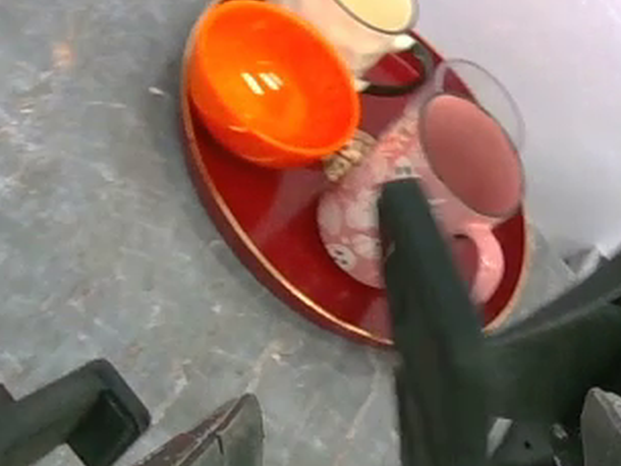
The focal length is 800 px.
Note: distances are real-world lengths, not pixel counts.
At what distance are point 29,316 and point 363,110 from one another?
0.31m

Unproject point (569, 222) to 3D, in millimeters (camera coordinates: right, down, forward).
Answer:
(242, -10, 727)

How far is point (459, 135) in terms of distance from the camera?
485 millimetres

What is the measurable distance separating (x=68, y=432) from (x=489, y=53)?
0.55m

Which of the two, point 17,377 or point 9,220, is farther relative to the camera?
point 9,220

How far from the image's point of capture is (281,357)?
491mm

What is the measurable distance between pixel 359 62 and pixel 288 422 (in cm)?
25.3

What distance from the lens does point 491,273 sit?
0.46 m

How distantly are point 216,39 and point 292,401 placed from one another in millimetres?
225

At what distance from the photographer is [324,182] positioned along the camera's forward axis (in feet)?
1.88

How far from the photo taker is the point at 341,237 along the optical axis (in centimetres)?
52.5

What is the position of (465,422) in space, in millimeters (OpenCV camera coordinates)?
(38, 47, 192)

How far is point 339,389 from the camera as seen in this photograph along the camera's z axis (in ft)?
1.65

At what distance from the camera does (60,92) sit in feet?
1.62

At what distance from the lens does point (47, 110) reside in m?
0.48

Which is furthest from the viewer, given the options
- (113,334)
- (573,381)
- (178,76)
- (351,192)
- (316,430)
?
(178,76)

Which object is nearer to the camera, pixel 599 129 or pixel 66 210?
pixel 66 210

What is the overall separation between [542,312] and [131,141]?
305 millimetres

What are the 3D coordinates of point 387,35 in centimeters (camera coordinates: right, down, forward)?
(5.3, -13.1, 54.9)

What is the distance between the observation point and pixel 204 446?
0.12 m

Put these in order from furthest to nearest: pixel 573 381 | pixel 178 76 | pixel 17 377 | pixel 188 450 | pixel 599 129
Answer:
1. pixel 599 129
2. pixel 178 76
3. pixel 17 377
4. pixel 573 381
5. pixel 188 450

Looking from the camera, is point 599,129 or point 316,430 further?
point 599,129

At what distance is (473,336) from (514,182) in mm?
329
